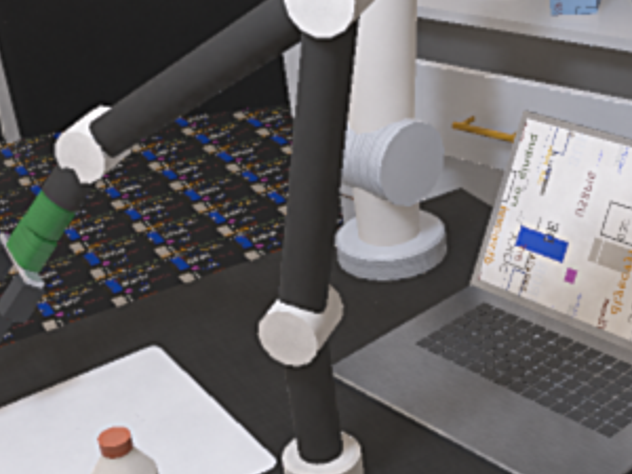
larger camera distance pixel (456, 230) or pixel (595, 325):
Pixel (456, 230)
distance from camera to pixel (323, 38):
3.3 ft
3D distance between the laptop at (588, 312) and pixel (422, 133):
1.0 ft
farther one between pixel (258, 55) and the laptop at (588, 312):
The laptop at (588, 312)
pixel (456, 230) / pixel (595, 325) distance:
1.0 ft
